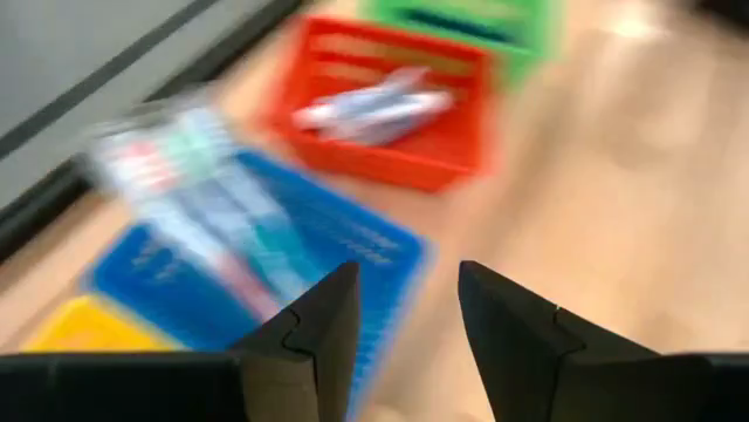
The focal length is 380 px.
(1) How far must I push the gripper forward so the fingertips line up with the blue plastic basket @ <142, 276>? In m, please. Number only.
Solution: 0.097
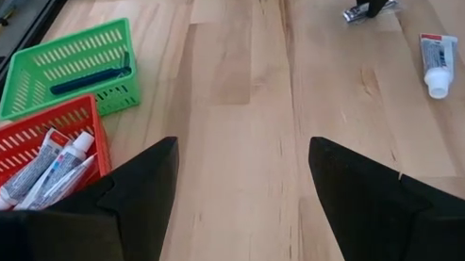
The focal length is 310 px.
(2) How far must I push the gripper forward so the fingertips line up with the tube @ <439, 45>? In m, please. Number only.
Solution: 0.238
